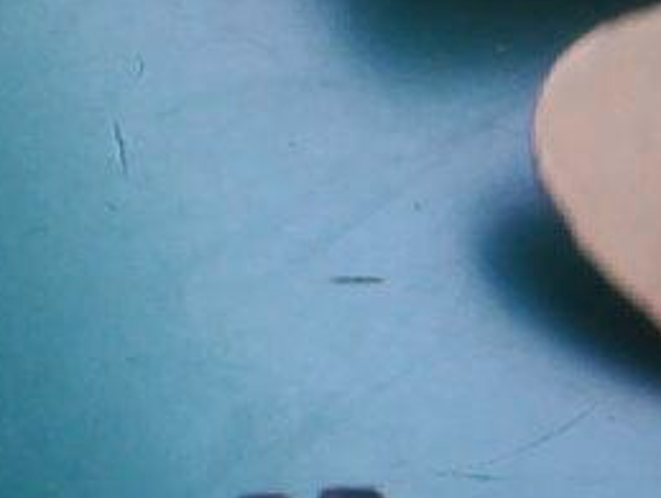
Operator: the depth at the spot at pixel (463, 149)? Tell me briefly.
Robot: Along the camera's viewing axis, the spot at pixel (463, 149) is 25.7 centimeters out.
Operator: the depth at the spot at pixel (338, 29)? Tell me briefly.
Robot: Along the camera's viewing axis, the spot at pixel (338, 29) is 26.3 centimeters out.
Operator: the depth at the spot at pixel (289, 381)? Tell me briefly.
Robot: Along the camera's viewing axis, the spot at pixel (289, 381) is 24.1 centimeters out.
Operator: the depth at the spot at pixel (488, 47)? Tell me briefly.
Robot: Along the camera's viewing axis, the spot at pixel (488, 47) is 26.4 centimeters out.
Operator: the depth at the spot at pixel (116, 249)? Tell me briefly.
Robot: Along the camera's viewing axis, the spot at pixel (116, 249) is 24.5 centimeters out.
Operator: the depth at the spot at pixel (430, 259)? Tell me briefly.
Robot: Along the camera's viewing axis, the spot at pixel (430, 259) is 25.0 centimeters out.
